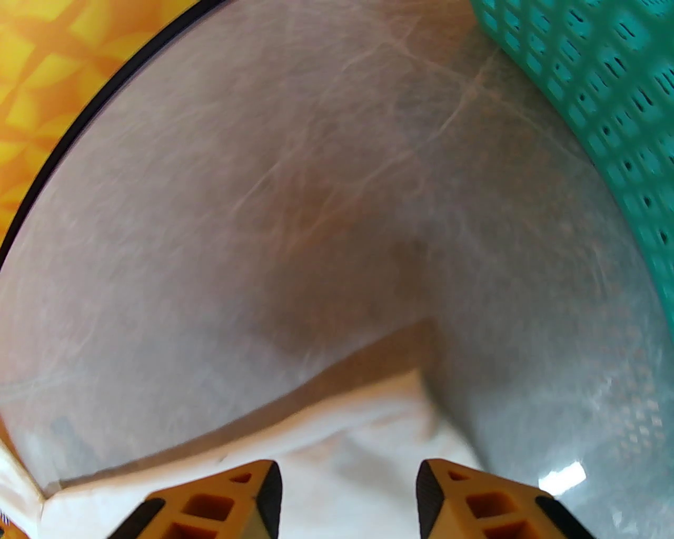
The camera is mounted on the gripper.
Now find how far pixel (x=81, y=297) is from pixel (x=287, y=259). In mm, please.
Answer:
122 millimeters
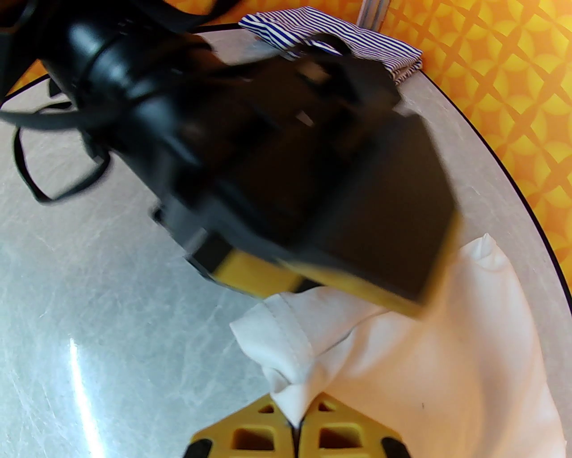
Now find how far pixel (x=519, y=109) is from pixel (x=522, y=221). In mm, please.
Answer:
134 millimeters
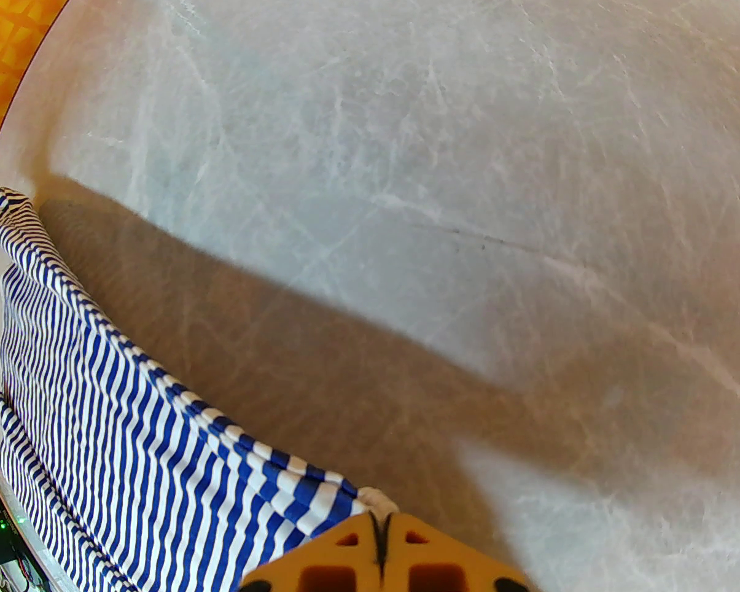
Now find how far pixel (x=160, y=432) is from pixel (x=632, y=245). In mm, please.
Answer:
192 millimeters
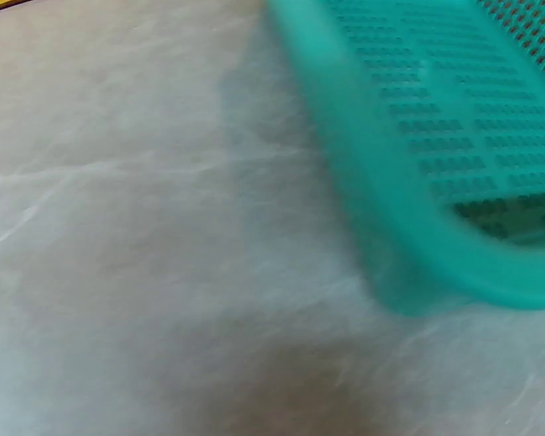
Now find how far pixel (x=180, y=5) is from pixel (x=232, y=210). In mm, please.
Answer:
206 millimeters
